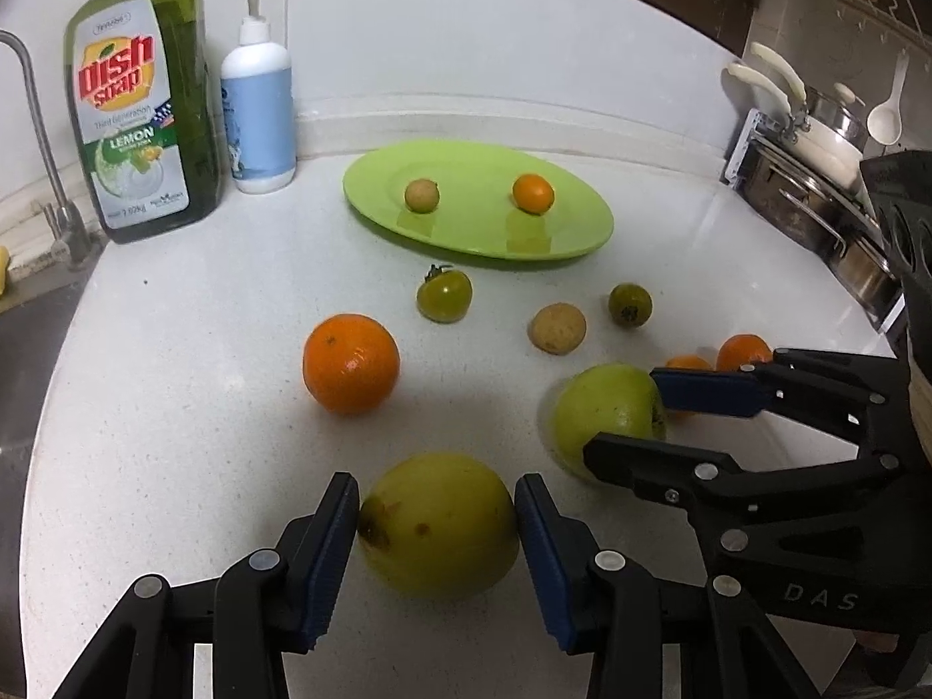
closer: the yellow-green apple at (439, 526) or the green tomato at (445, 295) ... the yellow-green apple
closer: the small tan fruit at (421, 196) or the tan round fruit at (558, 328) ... the tan round fruit
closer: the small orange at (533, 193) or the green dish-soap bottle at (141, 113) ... the green dish-soap bottle
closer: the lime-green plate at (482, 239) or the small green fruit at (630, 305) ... the small green fruit
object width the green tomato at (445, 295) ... 2.7 cm
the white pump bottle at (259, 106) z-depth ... 24.6 cm
